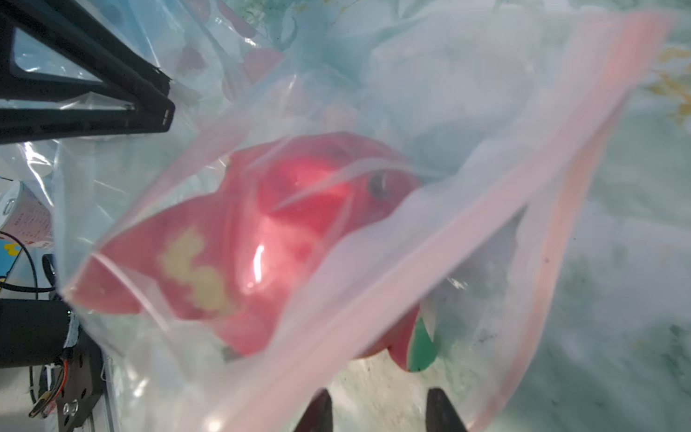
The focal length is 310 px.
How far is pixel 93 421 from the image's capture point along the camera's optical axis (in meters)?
0.295

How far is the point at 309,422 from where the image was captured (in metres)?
0.075

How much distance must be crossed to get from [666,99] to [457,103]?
0.279 feet

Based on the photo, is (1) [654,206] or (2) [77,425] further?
(2) [77,425]

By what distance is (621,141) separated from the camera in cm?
12.1

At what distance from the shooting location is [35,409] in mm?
350

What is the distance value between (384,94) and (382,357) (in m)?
0.144

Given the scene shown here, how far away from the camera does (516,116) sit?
0.147m

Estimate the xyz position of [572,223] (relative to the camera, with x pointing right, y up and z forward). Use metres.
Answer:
(0.096, -0.003, 0.124)

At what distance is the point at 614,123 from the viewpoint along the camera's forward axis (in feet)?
0.408

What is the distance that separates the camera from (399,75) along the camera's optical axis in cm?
19.4

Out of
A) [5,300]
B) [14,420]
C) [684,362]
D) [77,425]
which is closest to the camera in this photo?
[684,362]

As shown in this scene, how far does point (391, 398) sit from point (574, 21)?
190 millimetres

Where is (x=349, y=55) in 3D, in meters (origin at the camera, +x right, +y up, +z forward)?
(0.004, 0.104, 0.223)

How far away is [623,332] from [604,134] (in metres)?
0.076

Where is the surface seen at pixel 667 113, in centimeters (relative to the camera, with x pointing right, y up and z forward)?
(12.8, 3.8, 11.5)

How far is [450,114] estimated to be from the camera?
6.62 inches

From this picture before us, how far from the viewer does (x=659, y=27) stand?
12.4cm

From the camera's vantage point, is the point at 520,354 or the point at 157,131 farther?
the point at 157,131

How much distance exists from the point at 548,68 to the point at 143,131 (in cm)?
19.5

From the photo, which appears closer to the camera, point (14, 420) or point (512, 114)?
point (512, 114)

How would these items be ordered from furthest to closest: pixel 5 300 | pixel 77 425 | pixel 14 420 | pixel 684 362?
1. pixel 14 420
2. pixel 5 300
3. pixel 77 425
4. pixel 684 362
